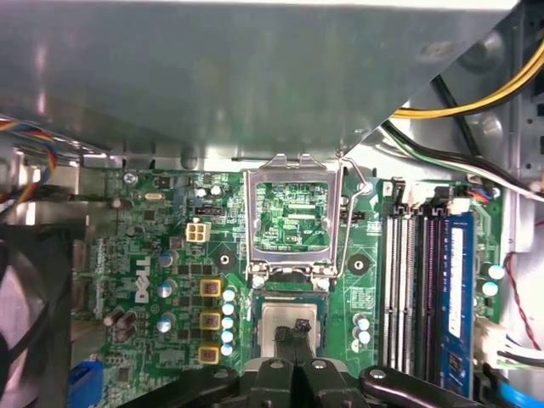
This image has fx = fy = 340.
As far as I can tell, pixel <212, 161> is 19.6 cm from the camera.
Going straight from the cpu at <289, 323> to the green motherboard at <170, 254> covers 7.5 cm.
The z-distance from the camera to the green motherboard at <170, 254> is 18.4 cm.
Seen from the camera, pixel <140, 249> lies at a depth of 19.1 cm.
The nearer to the camera, of the cpu at <289, 323> and pixel <314, 103>, is pixel <314, 103>.
Pixel <479, 262> appears at a camera distance of 18.0 cm.
The range from the camera to pixel <156, 250> is 19.1 cm.
